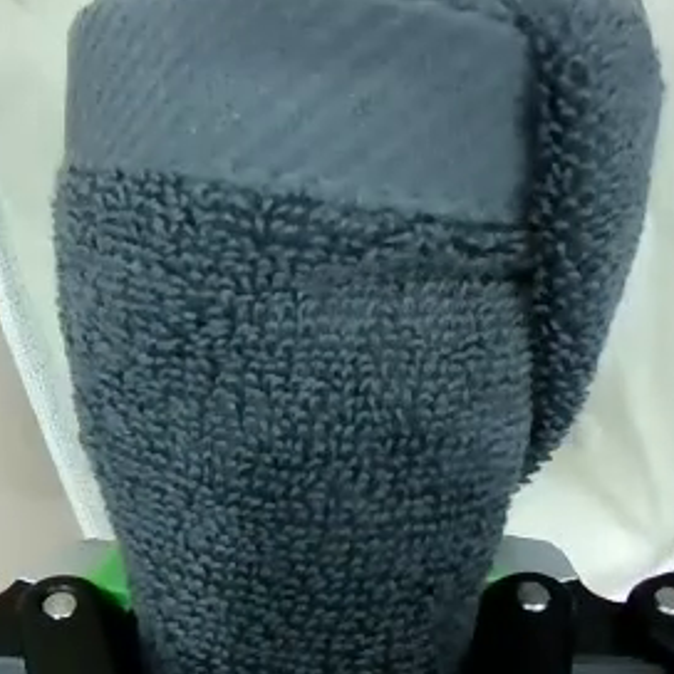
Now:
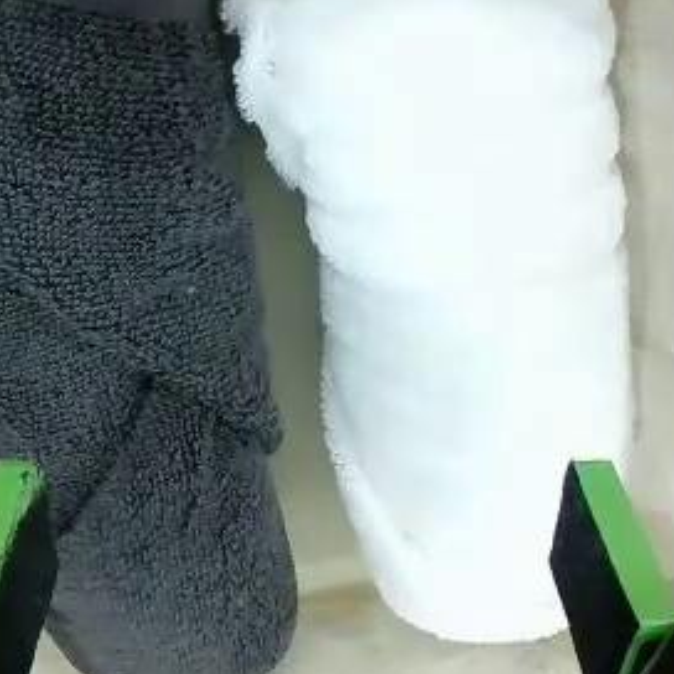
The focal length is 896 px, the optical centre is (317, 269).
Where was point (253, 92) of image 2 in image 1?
hidden
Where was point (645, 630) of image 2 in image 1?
on the gripper
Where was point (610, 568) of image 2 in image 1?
on the gripper
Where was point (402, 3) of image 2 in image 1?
out of view
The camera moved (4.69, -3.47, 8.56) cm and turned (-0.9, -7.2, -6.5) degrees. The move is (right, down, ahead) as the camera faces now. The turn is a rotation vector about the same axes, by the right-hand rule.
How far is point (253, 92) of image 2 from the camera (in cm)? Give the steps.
In image 1: hidden, so can't triangulate
Depth ≈ 18.2 cm
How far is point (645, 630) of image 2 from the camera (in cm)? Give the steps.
In image 1: it moves with the camera, so can't triangulate
Depth ≈ 9.7 cm
